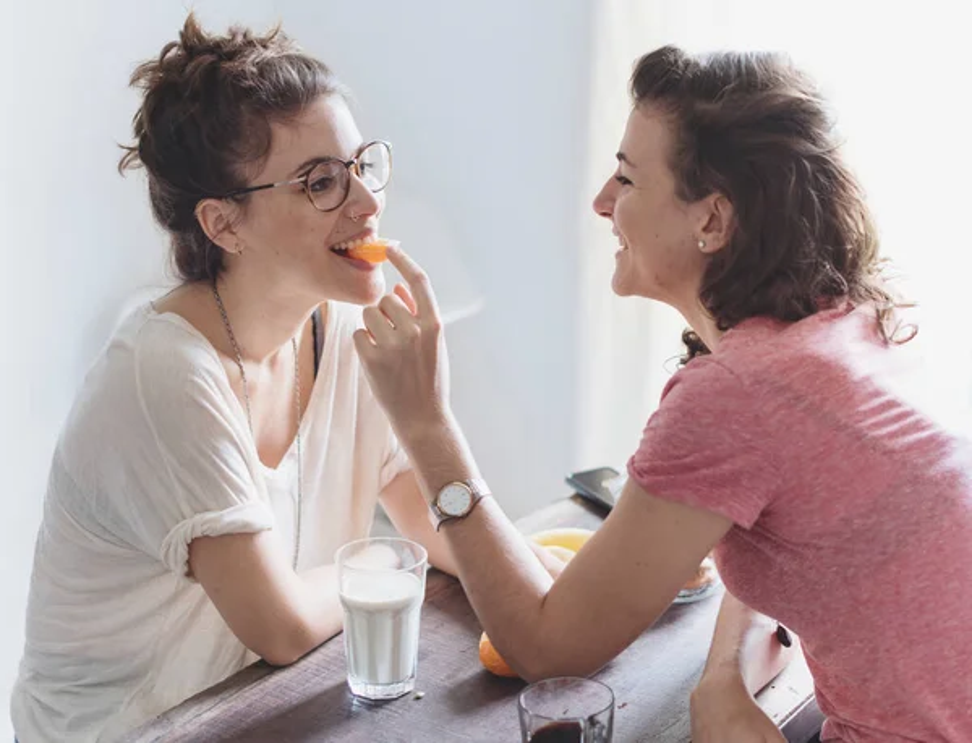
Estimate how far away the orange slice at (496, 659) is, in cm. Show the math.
Endpoints: (482, 634), (515, 677)
Actual span: about 5.7 cm
Span in pixels = sqrt((515 - 482)^2 + (677 - 634)^2) = 54 px
Focal length: about 1130 px
Depth = focal length * actual span / span in pixels = 1130 * 5.7 / 54 = 119.3 cm
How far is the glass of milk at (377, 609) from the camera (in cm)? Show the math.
Endpoints: (378, 537), (392, 700)
Actual span: about 16.6 cm
Span in pixels = sqrt((392 - 378)^2 + (700 - 537)^2) = 164 px
Depth = focal length * actual span / span in pixels = 1130 * 16.6 / 164 = 114.4 cm
